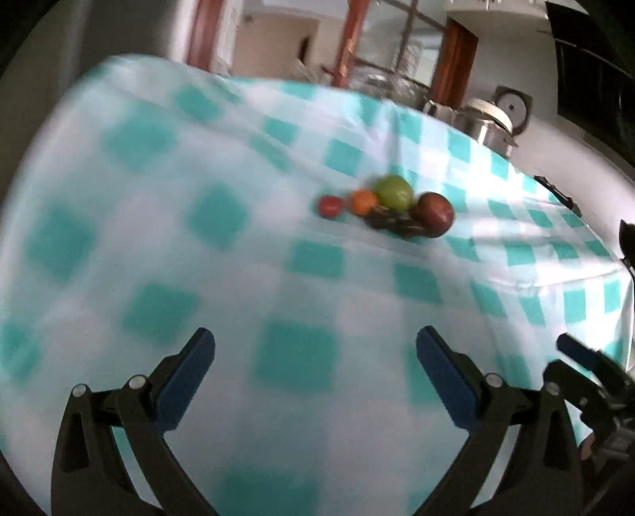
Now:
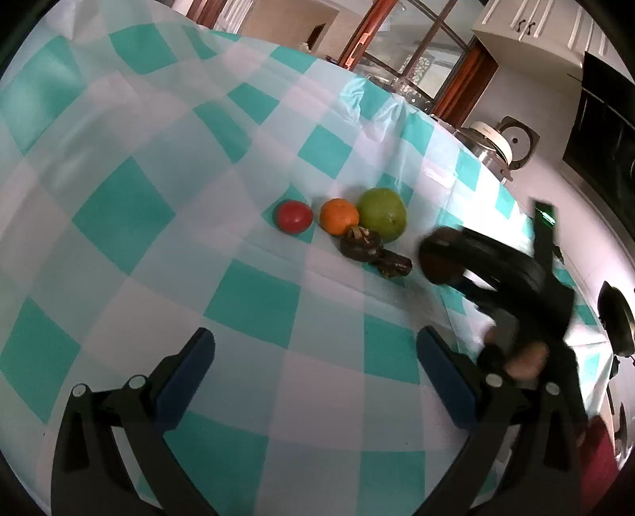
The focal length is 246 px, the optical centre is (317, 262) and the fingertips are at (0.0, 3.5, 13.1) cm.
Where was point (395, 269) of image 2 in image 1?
[413, 231]
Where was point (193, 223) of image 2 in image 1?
[259, 219]
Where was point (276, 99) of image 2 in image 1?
[296, 124]
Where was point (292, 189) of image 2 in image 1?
[324, 187]
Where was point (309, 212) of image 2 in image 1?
[339, 202]
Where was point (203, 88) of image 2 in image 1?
[242, 127]
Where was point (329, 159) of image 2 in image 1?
[346, 162]
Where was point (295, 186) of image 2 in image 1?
[325, 184]
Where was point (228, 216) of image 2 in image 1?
[282, 211]
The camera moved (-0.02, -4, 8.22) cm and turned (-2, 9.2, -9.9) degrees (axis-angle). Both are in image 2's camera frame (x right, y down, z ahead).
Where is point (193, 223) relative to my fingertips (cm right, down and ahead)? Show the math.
Same point in image 1: (259, 219)
Lens distortion: too large to triangulate
Depth by eye ≈ 15.8 cm
Right of the camera ≈ -8.9 cm
Down from the camera ≈ -2.7 cm
From the fingertips = (right, down, depth) - fingertips = (-8.9, -2.7, 15.8) - (0.0, 3.5, 13.1) = (-8.9, -6.2, 2.7) cm
Would the fingertips close on that exact spot? no
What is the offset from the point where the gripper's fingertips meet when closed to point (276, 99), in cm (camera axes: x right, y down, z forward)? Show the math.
Same point in image 1: (296, 124)
Lens distortion: too large to triangulate
Depth by eye ≈ 25.1 cm
Right of the camera ≈ -5.1 cm
Down from the camera ≈ -20.1 cm
From the fingertips = (right, down, depth) - fingertips = (-5.1, -20.1, 25.1) - (0.0, 3.5, 13.1) = (-5.1, -23.6, 12.0) cm
Would the fingertips close on that exact spot? no
